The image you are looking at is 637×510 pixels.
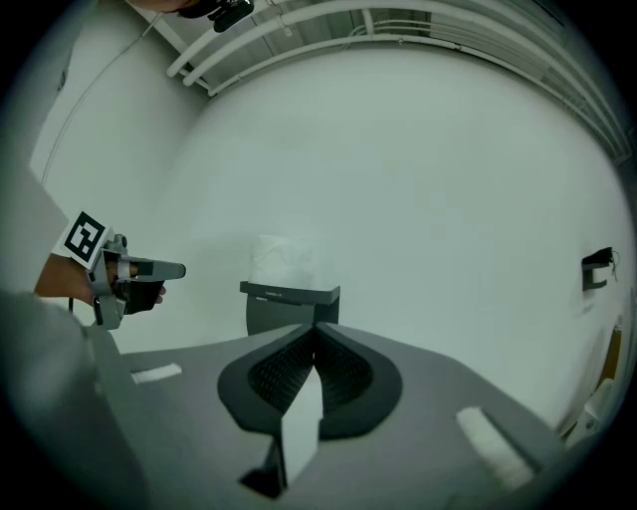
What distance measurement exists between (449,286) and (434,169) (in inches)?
11.86

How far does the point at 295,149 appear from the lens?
17.38 inches

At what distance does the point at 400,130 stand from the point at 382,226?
328 millimetres

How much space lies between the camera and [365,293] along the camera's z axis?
334 millimetres

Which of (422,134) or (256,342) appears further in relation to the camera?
(422,134)

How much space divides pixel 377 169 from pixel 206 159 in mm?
771

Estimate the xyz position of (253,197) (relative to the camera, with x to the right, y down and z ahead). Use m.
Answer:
(-0.212, -0.176, 0.451)

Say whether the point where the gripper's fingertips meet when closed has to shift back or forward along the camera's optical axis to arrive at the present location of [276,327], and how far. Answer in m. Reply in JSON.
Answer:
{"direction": "forward", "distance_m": 0.161}

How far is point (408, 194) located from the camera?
325 millimetres

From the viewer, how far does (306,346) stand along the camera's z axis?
90 mm

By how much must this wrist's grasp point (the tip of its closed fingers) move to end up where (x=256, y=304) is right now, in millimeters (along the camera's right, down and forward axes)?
(-119, 54, 178)

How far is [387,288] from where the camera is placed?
32.1 cm

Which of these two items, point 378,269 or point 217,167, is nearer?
point 378,269

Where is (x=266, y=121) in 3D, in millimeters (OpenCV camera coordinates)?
(-231, -580, 521)

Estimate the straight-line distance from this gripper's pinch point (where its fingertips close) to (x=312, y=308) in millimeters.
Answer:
157

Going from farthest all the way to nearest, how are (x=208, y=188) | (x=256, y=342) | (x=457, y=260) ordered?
(x=208, y=188)
(x=457, y=260)
(x=256, y=342)

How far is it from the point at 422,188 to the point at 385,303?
0.297 metres

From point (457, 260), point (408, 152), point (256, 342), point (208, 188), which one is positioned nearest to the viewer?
point (256, 342)

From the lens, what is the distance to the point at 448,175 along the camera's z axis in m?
0.300

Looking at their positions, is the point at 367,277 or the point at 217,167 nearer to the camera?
the point at 367,277

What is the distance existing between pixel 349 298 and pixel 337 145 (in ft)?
1.431

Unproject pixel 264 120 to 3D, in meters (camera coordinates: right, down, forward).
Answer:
(-0.243, -0.593, 0.525)

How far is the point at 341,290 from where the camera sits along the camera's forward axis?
348 millimetres

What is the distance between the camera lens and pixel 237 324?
396mm

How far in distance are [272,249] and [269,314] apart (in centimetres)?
13.2

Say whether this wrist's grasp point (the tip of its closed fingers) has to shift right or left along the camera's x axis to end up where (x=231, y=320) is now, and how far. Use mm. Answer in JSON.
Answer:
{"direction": "left", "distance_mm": 262}

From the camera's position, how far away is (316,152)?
0.416 meters
